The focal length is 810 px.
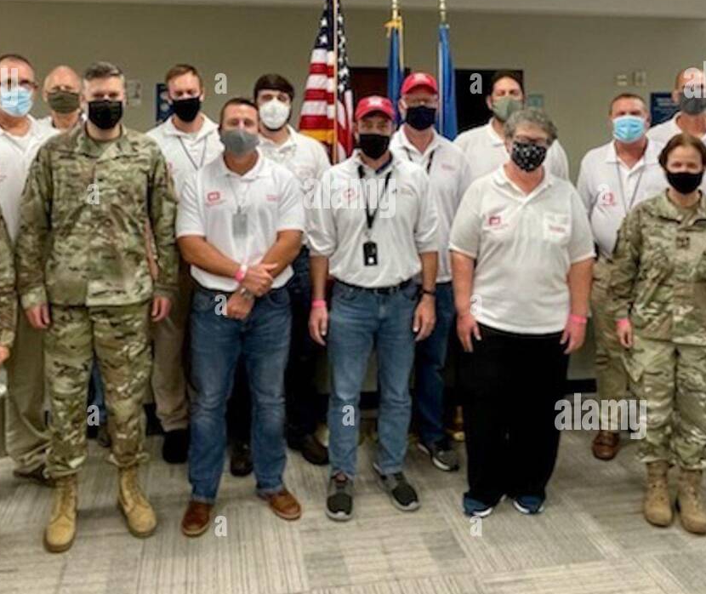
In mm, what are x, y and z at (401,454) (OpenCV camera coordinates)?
(195, 635, 3340)

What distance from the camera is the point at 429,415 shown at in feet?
12.2

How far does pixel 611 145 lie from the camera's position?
3.81 m

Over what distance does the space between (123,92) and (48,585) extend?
5.58 ft

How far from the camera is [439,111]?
423 centimetres

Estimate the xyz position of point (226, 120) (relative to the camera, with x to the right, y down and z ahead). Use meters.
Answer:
(-0.48, -0.66, 2.98)

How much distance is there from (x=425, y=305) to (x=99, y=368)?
125cm

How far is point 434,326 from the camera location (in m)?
3.45

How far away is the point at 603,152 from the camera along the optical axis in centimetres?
376

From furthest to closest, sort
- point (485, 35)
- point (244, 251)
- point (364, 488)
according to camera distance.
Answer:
1. point (485, 35)
2. point (364, 488)
3. point (244, 251)

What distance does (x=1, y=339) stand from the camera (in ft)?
9.08

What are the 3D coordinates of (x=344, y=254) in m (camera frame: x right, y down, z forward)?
(-0.03, -0.17, 3.09)

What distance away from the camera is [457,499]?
3389 millimetres

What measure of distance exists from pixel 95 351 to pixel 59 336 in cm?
13

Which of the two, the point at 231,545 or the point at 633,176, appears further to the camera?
the point at 633,176

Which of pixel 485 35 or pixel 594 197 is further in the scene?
pixel 485 35

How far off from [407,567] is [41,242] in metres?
1.70

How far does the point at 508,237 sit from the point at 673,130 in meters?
1.55

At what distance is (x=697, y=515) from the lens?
309 cm

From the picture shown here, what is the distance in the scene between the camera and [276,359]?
3.05m

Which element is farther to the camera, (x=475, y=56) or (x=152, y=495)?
(x=475, y=56)

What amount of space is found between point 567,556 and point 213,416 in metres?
1.36

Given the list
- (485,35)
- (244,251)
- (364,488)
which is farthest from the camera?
(485,35)
